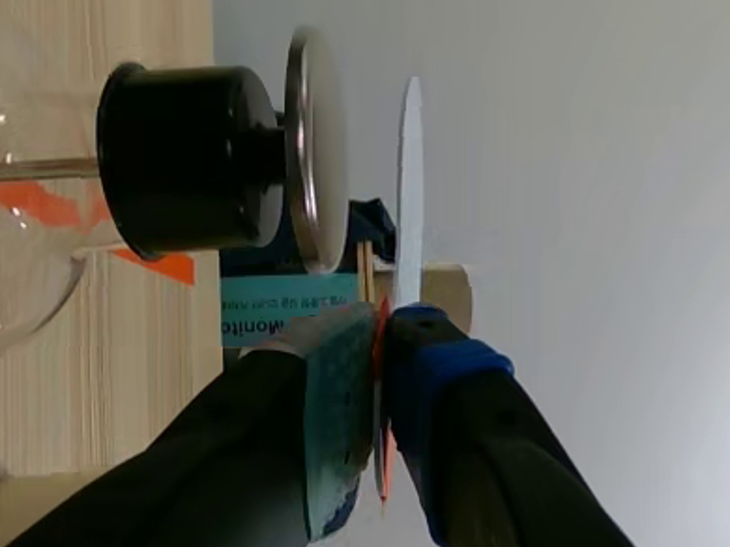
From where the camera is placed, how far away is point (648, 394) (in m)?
1.30

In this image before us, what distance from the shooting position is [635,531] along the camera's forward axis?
154.3cm

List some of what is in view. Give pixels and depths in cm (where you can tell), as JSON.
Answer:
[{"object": "metal cap", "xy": [302, 148], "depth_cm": 14.0}, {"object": "white disc", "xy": [408, 186]}]

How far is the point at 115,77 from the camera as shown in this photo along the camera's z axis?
0.485 ft

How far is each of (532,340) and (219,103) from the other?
115.4 cm

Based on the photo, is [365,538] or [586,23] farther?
[365,538]

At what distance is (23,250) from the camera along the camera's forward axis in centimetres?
34.0

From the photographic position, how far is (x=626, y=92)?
3.234 ft

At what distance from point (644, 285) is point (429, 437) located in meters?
1.15

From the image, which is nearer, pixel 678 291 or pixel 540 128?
pixel 540 128

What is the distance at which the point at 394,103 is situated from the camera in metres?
1.03

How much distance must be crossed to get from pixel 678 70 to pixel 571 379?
0.57 metres

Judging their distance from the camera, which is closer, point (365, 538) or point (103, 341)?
point (103, 341)

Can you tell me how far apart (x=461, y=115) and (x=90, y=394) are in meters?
0.75

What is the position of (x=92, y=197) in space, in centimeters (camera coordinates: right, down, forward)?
(-5.7, -1.6, 16.3)

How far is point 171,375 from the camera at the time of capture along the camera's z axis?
0.50m

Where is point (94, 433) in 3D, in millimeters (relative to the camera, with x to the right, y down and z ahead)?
(-139, 83, 393)

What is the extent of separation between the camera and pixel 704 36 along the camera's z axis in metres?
0.94
